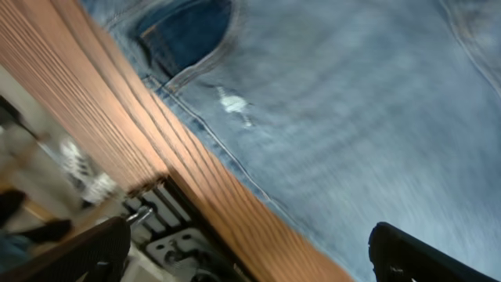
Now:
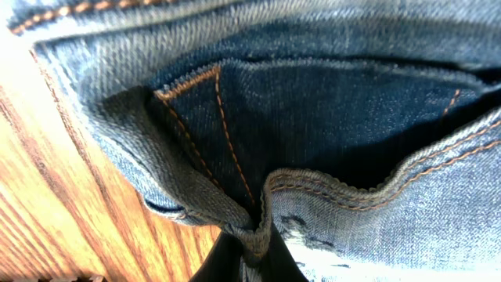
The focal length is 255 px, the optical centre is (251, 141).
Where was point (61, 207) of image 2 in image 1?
[141, 134]
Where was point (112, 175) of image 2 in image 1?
[153, 110]
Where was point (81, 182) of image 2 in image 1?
[144, 117]
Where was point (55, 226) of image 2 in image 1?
[142, 146]
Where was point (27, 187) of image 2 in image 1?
[128, 127]
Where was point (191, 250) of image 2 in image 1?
[196, 140]
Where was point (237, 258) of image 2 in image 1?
on the gripper
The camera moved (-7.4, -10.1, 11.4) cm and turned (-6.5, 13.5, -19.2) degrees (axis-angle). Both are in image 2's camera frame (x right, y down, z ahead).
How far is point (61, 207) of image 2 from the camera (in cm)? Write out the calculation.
In image 1: (141, 134)
Lens distortion: small
Without the rotation = (141, 134) rotated by (6.5, -13.5, 19.2) degrees = (74, 49)
Disparity in y = 49 − 207 = -158 px
Pixels from centre = 49 − 141 = -92 px
Depth = (focal length × move down − pixels from centre × move ahead) ÷ disparity = (255 × (-10.1) − (-92) × 11.4) ÷ (-158) = (-2575.5 − (-1048.8)) ÷ (-158) = -1526.7 ÷ (-158) = 9.7 cm
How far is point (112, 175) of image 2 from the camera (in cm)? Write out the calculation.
In image 1: (153, 110)
Lens distortion: small
Without the rotation = (153, 110) rotated by (6.5, -13.5, 19.2) degrees = (97, 28)
Disparity in y = 28 − 175 = -147 px
Pixels from centre = 28 − 141 = -113 px
Depth = (focal length × move down − pixels from centre × move ahead) ÷ disparity = (255 × (-10.1) − (-113) × 11.4) ÷ (-147) = (-2575.5 − (-1288.2)) ÷ (-147) = -1287.3 ÷ (-147) = 8.8 cm
